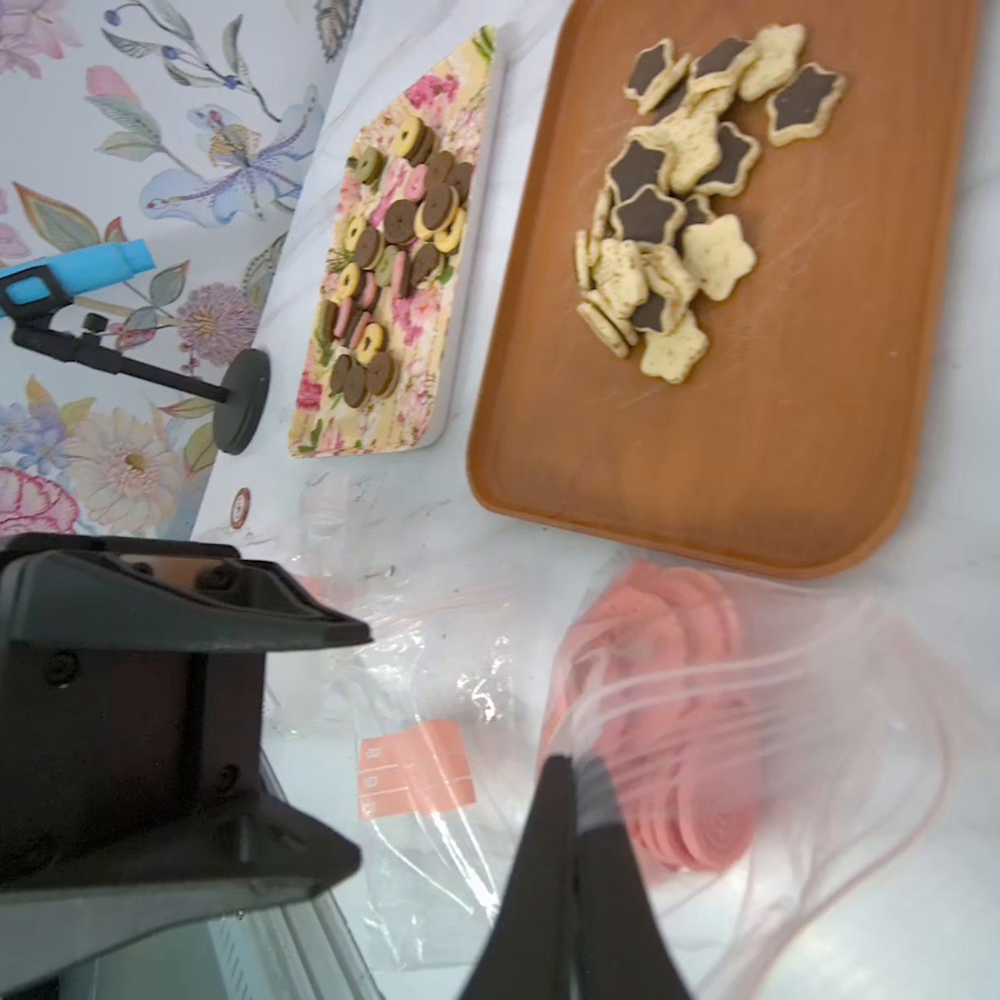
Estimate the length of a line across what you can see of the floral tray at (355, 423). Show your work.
Physical span ≈ 29.7 cm
Edge pixels: (361, 455), (445, 56)
Apparent span = √((445 − 361)² + (455 − 56)²) = 408 px
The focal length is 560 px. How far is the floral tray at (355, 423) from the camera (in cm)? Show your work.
Distance from the camera = focal length × physical span ÷ apparent span = 560 × 29.7 ÷ 408 = 40.8 cm
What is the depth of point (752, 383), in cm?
22.2
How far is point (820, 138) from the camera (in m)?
0.223
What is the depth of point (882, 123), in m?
0.207
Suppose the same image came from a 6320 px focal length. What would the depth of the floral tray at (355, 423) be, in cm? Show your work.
Distance from the camera = focal length × physical span ÷ apparent span = 6320 × 29.7 ÷ 408 = 460.1 cm
